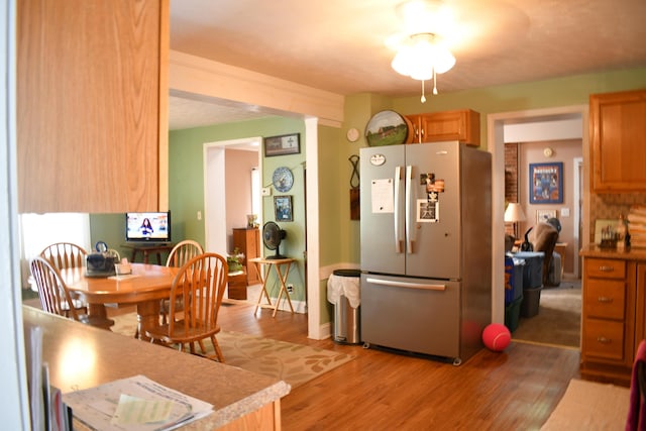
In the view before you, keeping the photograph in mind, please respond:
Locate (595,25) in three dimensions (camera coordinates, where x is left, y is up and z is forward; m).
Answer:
(-1.64, 1.14, 2.95)

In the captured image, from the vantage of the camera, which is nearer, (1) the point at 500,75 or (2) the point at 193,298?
(2) the point at 193,298

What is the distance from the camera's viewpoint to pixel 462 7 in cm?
264

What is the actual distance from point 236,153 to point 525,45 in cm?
573

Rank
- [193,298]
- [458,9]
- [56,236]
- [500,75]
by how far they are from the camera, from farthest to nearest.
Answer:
[56,236] → [500,75] → [193,298] → [458,9]

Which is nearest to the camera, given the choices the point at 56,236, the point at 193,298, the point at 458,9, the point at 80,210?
the point at 80,210

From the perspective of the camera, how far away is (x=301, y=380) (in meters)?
3.69

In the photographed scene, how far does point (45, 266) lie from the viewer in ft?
11.6

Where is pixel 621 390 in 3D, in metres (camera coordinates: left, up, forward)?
(-2.05, -1.20, 3.36)

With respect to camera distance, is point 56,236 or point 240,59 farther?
point 56,236

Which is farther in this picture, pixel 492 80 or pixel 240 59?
pixel 492 80

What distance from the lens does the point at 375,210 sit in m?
4.34

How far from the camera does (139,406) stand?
1.15m

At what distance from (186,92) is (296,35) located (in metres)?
0.93

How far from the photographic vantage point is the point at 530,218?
844 centimetres

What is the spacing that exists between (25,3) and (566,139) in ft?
28.3

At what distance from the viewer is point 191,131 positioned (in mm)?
7074

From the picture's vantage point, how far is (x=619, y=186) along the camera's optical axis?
3850 millimetres

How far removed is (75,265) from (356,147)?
3.26m

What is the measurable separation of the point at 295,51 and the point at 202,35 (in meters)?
0.67

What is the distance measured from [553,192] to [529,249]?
214cm

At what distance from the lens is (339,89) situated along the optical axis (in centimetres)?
463

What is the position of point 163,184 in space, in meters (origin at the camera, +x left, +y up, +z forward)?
(0.32, 0.06, 0.98)
